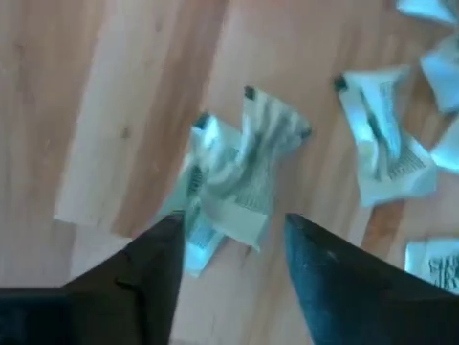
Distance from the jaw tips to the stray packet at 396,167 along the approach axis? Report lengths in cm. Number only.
3.0

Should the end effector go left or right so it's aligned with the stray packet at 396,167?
right

